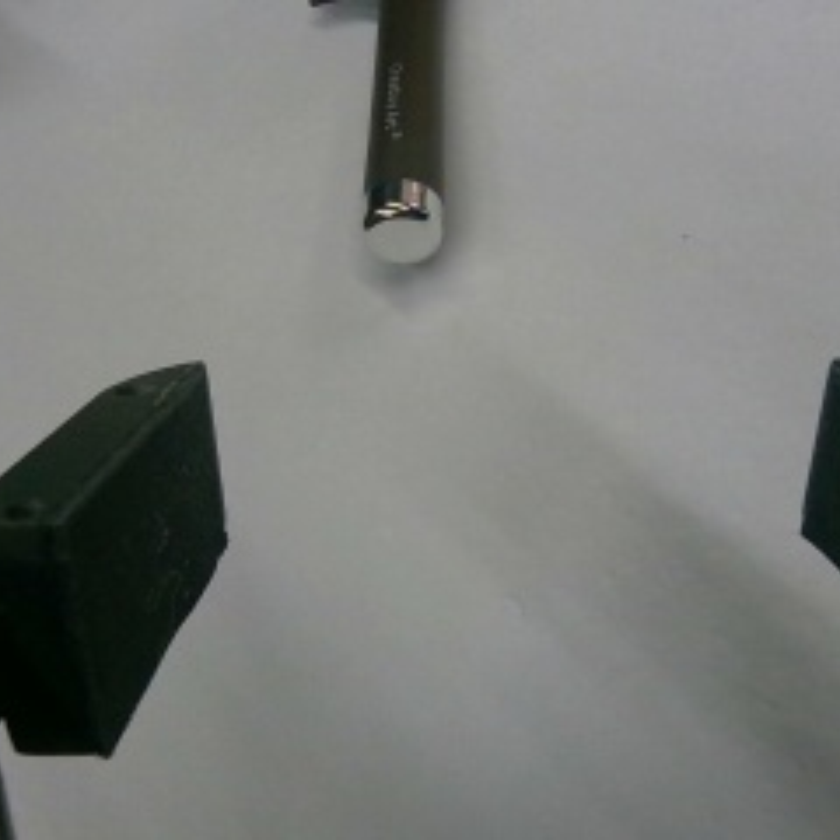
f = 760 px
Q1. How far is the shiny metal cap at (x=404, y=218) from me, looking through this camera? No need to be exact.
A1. 17 centimetres

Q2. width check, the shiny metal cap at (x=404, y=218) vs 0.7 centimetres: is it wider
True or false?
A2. True

